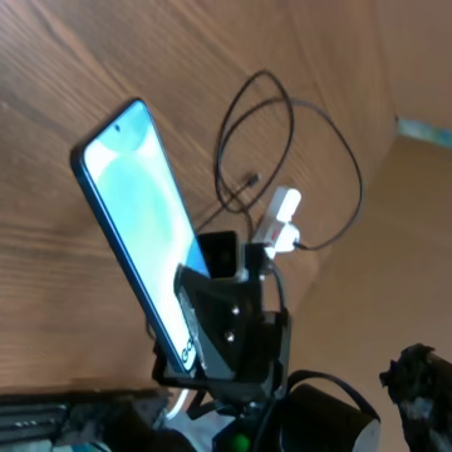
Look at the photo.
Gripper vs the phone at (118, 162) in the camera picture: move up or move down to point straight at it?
up

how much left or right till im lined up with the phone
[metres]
left by 0.026 m

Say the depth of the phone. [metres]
0.208 m

